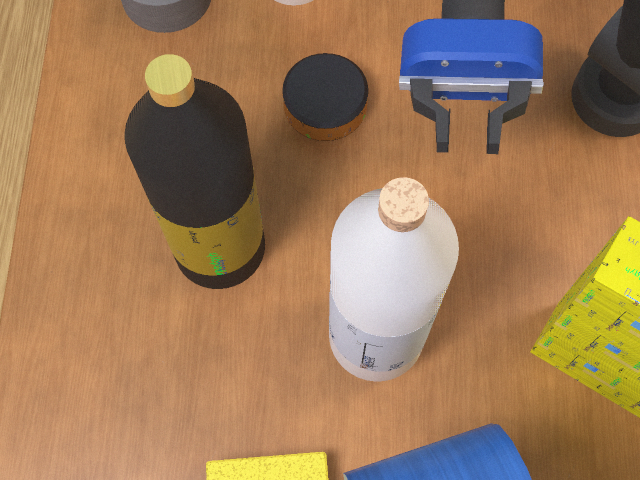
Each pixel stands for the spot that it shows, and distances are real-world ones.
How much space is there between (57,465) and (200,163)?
337 millimetres

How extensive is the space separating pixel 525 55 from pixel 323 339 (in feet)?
1.18

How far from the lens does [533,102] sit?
0.93 m

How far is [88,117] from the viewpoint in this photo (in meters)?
0.93

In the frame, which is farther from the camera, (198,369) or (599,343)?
(198,369)

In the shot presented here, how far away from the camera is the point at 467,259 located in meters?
0.87

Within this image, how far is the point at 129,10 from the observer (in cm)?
95.2

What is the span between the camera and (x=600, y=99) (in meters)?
0.90

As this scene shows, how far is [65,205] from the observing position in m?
0.89

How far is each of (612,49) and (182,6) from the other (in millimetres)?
423

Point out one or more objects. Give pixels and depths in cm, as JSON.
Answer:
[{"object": "bottle", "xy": [388, 278], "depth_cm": 59.7}]

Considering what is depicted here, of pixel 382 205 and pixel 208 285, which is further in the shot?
pixel 208 285

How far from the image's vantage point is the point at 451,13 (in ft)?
2.00

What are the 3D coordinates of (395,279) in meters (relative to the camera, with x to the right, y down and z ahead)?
(0.049, 0.026, 0.597)

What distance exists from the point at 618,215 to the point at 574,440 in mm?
225

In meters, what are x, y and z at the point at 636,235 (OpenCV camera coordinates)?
(0.226, -0.003, 0.653)

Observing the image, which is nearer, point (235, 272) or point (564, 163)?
point (235, 272)

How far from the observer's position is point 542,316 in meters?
0.85
